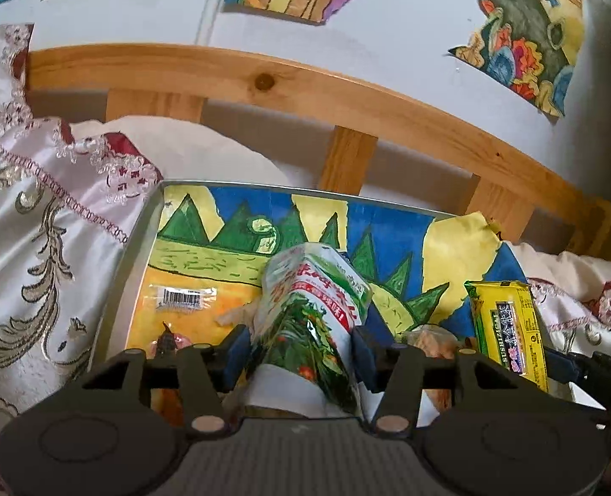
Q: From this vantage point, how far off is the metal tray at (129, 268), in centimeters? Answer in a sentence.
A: The metal tray at (129, 268) has a depth from the camera of 19.8 cm.
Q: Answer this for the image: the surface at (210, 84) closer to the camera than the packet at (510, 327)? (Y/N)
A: N.
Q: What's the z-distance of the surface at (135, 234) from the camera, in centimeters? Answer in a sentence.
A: In this image, the depth of the surface at (135, 234) is roughly 21.0 cm.
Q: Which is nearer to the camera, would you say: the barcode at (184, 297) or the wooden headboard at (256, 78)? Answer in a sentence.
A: Comparing the barcode at (184, 297) and the wooden headboard at (256, 78), the smaller distance from the camera belongs to the barcode.
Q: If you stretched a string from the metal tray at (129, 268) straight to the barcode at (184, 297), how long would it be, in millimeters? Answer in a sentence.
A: Between the metal tray at (129, 268) and the barcode at (184, 297), the distance is 46 mm.
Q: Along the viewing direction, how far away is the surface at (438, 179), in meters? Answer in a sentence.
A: Along the camera's viewing axis, the surface at (438, 179) is 0.345 m out.
